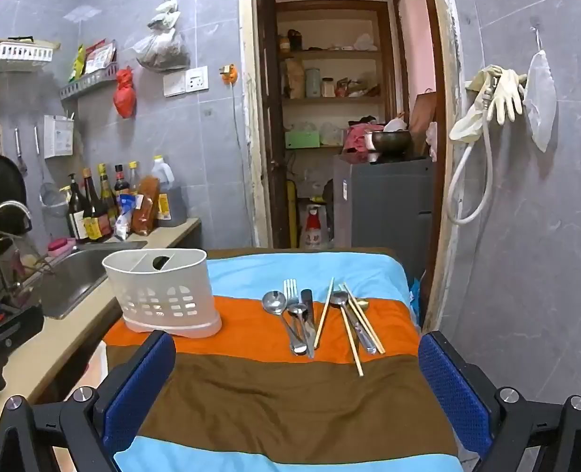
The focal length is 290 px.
1. How far would I have to move to get from the white slotted caddy at (x=162, y=293) to the knife at (x=308, y=302) in a straight line?
A: 25.0 centimetres
B: 44.2 centimetres
A
2. Work out how much farther the spot at pixel (x=452, y=152) lies from the camera than the knife at (x=308, y=302) does.
A: 55.1 centimetres
B: 78.7 centimetres
C: 38.5 centimetres
D: 112.6 centimetres
C
3. depth of the white slotted caddy at (x=162, y=293)
A: 23.4 centimetres
B: 38.9 centimetres
B
4. Compute the depth of the spot at pixel (x=208, y=422) in camera coordinates.
A: 13.8 centimetres
B: 7.1 centimetres
C: 27.0 centimetres
D: 52.8 centimetres
C
5. Work out how far the spot at pixel (x=391, y=136) is from the spot at pixel (x=306, y=334).
A: 48.0 centimetres
B: 77.5 centimetres
C: 125.0 centimetres
D: 201.7 centimetres
C
6. Tell me: the spot at pixel (x=299, y=273) or the spot at pixel (x=252, y=19), which is nearer the camera?
A: the spot at pixel (x=299, y=273)
B: the spot at pixel (x=252, y=19)
A
7. distance camera the spot at pixel (x=306, y=334)
A: 23.0 centimetres
B: 42.4 centimetres
B
